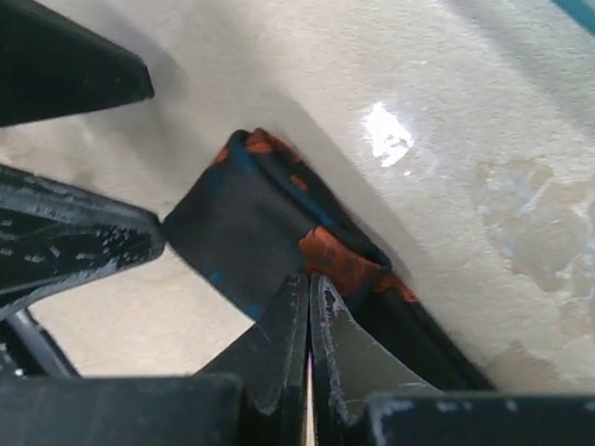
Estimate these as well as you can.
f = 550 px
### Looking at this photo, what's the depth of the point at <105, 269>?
about 12.5cm

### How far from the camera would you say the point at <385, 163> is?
about 15.9cm

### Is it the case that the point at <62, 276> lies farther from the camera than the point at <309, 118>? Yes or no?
no

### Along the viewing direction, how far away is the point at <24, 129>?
about 23.3cm

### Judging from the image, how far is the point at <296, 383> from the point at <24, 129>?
about 20.2cm

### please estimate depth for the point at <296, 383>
about 7.8cm

